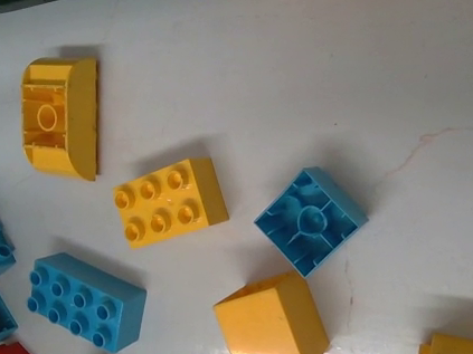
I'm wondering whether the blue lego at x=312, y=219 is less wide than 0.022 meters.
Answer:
No.
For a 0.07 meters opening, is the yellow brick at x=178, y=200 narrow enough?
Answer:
Yes.
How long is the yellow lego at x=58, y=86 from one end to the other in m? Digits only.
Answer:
0.057
